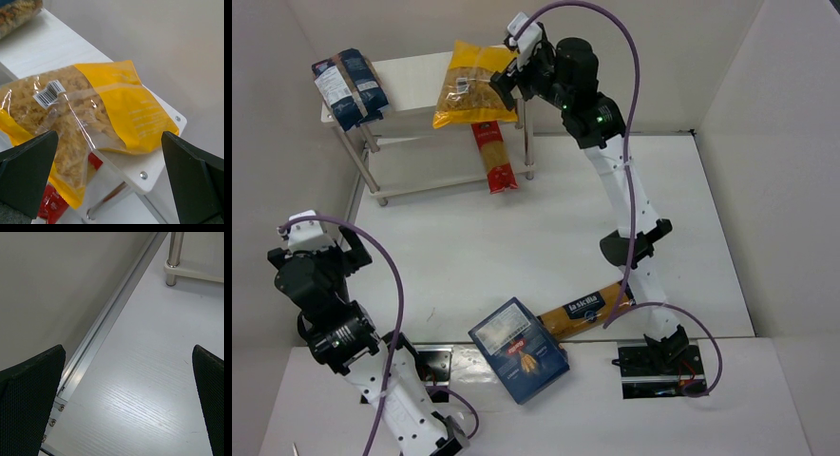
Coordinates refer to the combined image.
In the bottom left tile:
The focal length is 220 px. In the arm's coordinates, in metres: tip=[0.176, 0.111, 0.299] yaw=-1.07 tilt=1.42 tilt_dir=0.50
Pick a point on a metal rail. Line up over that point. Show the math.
Metal rail: pixel (116, 304)
Spot straight below the gripper: (138, 414)
Gap right in the picture ~ -0.052 m
Gap up in the picture ~ 0.246 m
Picture right, in the arm's axes = (cos(yaw), sin(yaw)) = (cos(-1.07), sin(-1.07)) = (0.480, -0.877)
Picture up, in the arm's axes = (-sin(yaw), cos(yaw)) = (0.877, 0.480)
Move = gap right * picture right + gap up * picture up = -0.052 * (0.480, -0.877) + 0.246 * (0.877, 0.480) = (0.191, 0.164) m
Target = tip + move = (0.176, 0.111) + (0.191, 0.164) = (0.367, 0.275) m
Distance to move = sqrt(0.191**2 + 0.164**2) = 0.252 m
Lined up to begin with (within 0.02 m)? 0.252 >= 0.02, so no
